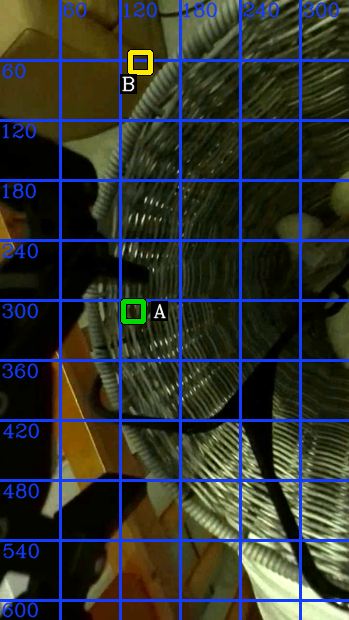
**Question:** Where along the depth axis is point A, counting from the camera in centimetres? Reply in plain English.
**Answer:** Estimated at 24 centimeters.

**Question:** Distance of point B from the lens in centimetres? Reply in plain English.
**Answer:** That's 104 centimeters.

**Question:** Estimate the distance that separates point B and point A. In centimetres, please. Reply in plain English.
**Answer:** roughly 109 centimeters

